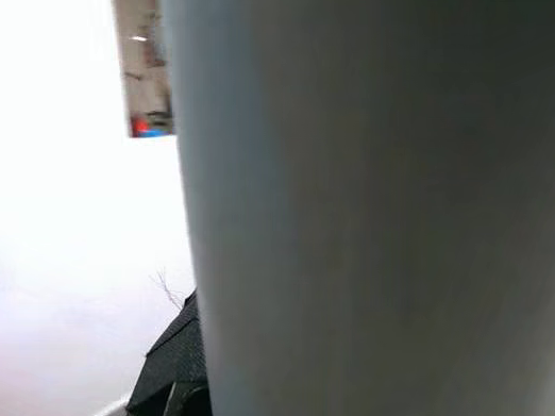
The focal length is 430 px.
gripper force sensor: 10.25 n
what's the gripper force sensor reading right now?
it's reading 10.25 n.
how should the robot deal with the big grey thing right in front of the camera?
back off slowly to get a clearer look before trying to touch or grip it.
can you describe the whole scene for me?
a smooth grey surface very near the camera fills the middle and right of the view. to the left is a bright, washed-out white area, with a small patch of brownish background at the top that has bits of red and blue in it. a dark, textured object pokes out at the bottom, with some thin dark strands just above it.
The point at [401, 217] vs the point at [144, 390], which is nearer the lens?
The point at [401, 217]
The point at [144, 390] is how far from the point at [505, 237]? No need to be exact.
6 cm
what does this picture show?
a blurry close-up of a smooth grey surface that blocks most of the view, with a bright white area and a dark textured object beside it.
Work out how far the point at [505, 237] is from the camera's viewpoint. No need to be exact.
4 cm
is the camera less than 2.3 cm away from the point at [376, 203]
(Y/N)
N
